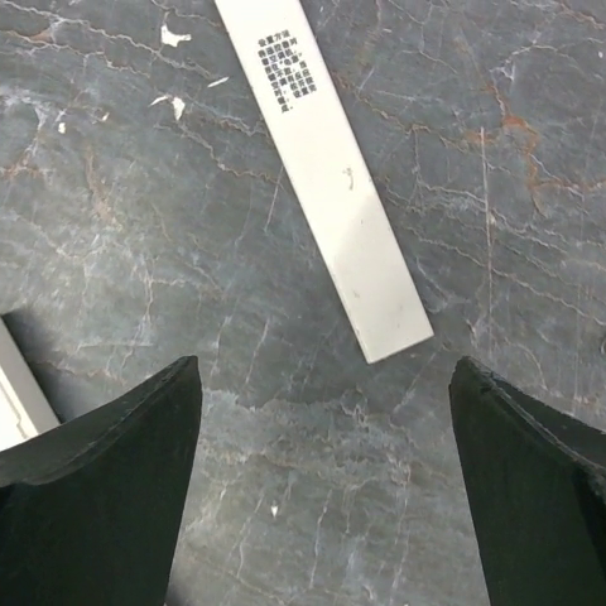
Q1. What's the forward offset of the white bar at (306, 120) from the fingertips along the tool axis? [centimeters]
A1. around 9.9cm

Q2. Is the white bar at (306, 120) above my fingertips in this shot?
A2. yes

